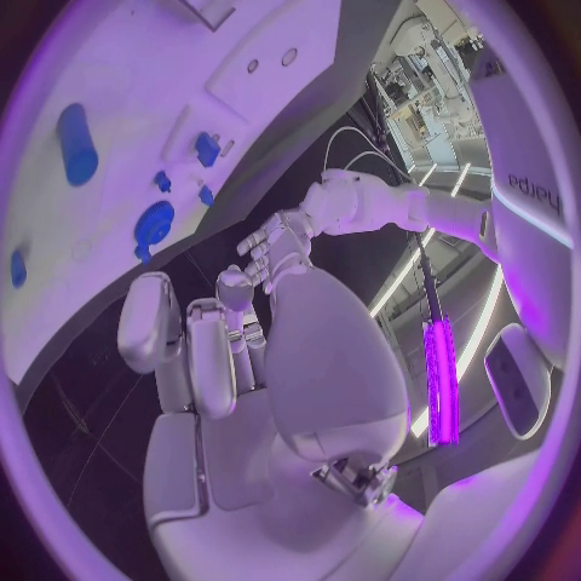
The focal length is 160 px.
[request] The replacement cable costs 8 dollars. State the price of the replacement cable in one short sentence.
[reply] The replacement cable costs 8 dollars.
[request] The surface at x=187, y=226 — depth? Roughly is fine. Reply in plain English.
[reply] From where the picture was taken, the surface at x=187, y=226 is about 11 inches away.
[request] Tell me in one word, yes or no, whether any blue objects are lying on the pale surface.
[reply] Yes
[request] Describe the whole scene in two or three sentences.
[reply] A wide, round view shows a pale robotic hand in the foreground, with another robotic arm and hand reaching in behind it. Several blue objects, including a cylinder, rest on a pale surface at the upper left. Purple light tints the scene, and a cluttered, brightly lit area is visible in the background.
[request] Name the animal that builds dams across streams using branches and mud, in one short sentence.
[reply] The beaver builds dams from branches and mud.
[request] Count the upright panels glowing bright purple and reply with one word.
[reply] One
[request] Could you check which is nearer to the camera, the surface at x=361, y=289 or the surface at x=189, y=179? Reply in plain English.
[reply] Of the surface at x=189, y=179 and the surface at x=361, y=289, the one nearer the lens is the surface at x=189, y=179.
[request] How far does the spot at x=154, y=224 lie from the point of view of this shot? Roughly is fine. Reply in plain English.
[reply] The range from the camera to the spot at x=154, y=224 is 6 inches.
